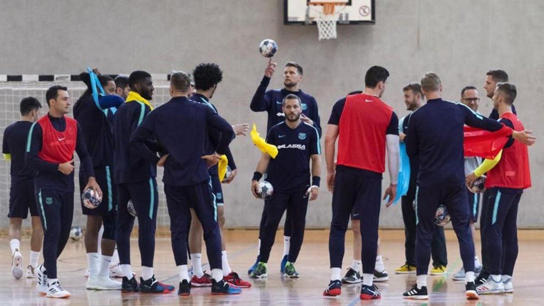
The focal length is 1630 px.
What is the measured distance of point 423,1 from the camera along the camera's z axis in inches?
1117

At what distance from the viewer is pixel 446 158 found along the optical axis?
46.4 feet

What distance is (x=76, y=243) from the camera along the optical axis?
1049 inches

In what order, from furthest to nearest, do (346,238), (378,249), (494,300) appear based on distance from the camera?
(346,238), (378,249), (494,300)

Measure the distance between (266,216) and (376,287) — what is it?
2.94 meters

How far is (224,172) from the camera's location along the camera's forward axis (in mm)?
16453

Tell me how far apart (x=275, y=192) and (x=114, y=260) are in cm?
217

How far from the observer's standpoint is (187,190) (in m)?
14.5

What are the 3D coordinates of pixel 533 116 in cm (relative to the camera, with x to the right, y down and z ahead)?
(450, -62, 2812)

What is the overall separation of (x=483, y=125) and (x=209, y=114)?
2.44 metres

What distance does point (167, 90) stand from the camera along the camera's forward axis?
28.9m

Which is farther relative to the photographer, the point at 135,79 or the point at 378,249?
the point at 378,249

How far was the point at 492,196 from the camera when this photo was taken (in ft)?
49.1

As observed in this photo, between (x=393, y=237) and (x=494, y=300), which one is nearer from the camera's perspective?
(x=494, y=300)

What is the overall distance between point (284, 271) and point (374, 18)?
10676 mm

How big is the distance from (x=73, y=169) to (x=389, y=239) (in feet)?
42.9

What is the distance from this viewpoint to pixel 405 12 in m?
28.3

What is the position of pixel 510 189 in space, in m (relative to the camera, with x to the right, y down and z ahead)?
(2.17, 0.33, 14.87)

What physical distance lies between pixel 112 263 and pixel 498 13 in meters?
12.0

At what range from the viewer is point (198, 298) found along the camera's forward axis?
47.7ft

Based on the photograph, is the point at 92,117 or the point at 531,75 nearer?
the point at 92,117

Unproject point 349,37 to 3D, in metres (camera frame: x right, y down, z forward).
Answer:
(1.35, -2.00, 28.42)

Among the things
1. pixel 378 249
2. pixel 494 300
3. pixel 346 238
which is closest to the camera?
pixel 494 300
